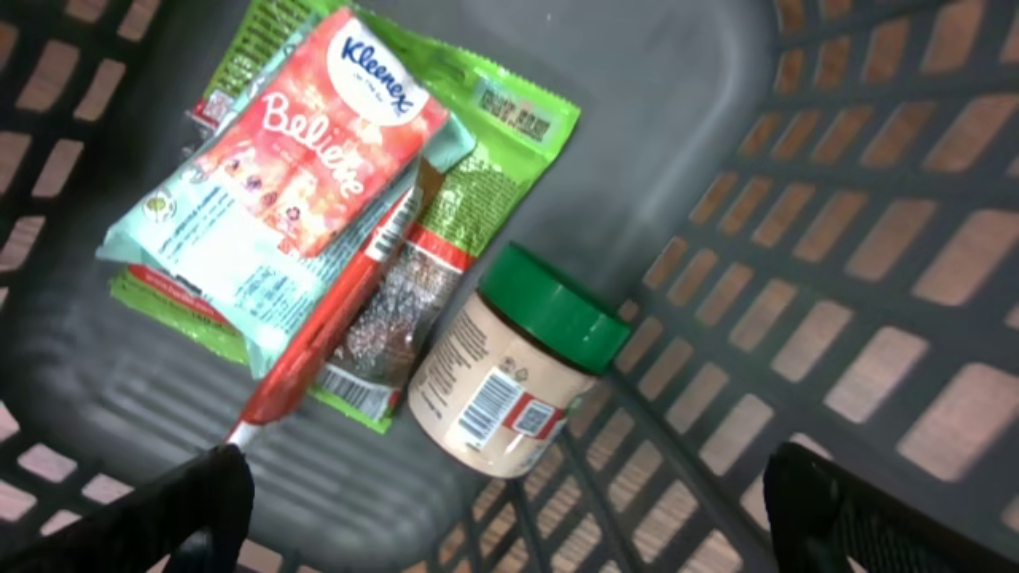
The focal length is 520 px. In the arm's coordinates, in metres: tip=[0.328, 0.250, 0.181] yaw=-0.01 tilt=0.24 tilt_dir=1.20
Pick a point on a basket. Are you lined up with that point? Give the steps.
Basket: pixel (780, 182)
Where the gripper would land: (484, 308)
Error right in the image ≈ 0.111 m
Error up in the image ≈ 0.049 m
Image right, in the arm's axes = (cos(yaw), sin(yaw)) = (cos(-0.01), sin(-0.01)) = (1.000, -0.010)
Image up, in the arm's axes = (-sin(yaw), cos(yaw)) = (0.010, 1.000)
Move = error right * image right + error up * image up = 0.111 * (1.000, -0.010) + 0.049 * (0.010, 1.000) = (0.111, 0.048) m
Goal = tip + move = (0.328, 0.250) + (0.111, 0.048) = (0.439, 0.298) m
Distance to move = sqrt(0.111^2 + 0.048^2) = 0.121 m
Lined up (within 0.02 m)? 0.121 >= 0.02, so no
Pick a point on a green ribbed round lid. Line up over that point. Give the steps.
Green ribbed round lid: pixel (538, 296)
Where the gripper would land: (484, 308)
Error right in the image ≈ 0.020 m
Error up in the image ≈ 0.006 m
Image right, in the arm's axes = (cos(yaw), sin(yaw)) = (cos(-0.01), sin(-0.01)) = (1.000, -0.010)
Image up, in the arm's axes = (-sin(yaw), cos(yaw)) = (0.010, 1.000)
Move = error right * image right + error up * image up = 0.020 * (1.000, -0.010) + 0.006 * (0.010, 1.000) = (0.020, 0.006) m
Goal = tip + move = (0.328, 0.250) + (0.020, 0.006) = (0.348, 0.256) m
Distance to move = sqrt(0.020^2 + 0.006^2) = 0.021 m
Lined up before the move (within 0.02 m)? 0.021 >= 0.02, so no
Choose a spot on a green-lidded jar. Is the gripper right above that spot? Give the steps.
Green-lidded jar: pixel (532, 341)
Where the gripper would land: (484, 308)
Error right in the image ≈ 0.017 m
Error up in the image ≈ -0.010 m
Image right, in the arm's axes = (cos(yaw), sin(yaw)) = (cos(-0.01), sin(-0.01)) = (1.000, -0.010)
Image up, in the arm's axes = (-sin(yaw), cos(yaw)) = (0.010, 1.000)
Move = error right * image right + error up * image up = 0.017 * (1.000, -0.010) + (-0.010) * (0.010, 1.000) = (0.017, -0.010) m
Goal = tip + move = (0.328, 0.250) + (0.017, -0.010) = (0.345, 0.240) m
Distance to move = sqrt(0.017^2 + (-0.010)^2) = 0.01972 m
Lined up (within 0.02 m)? 0.01972 < 0.02, so yes
